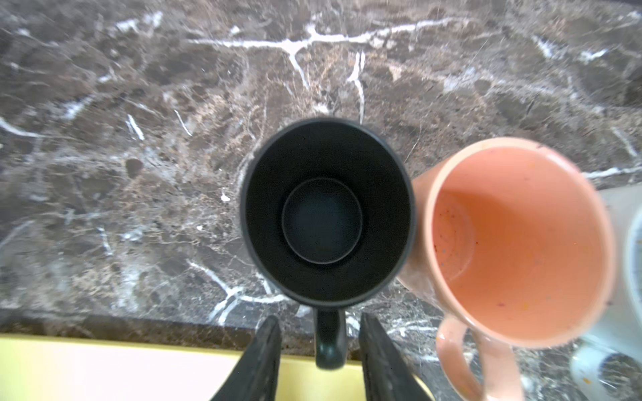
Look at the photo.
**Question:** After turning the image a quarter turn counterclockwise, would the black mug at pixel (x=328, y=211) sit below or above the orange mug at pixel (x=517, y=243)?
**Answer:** below

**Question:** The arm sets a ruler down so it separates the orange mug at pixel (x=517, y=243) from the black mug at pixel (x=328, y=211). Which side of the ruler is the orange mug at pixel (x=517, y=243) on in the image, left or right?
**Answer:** right

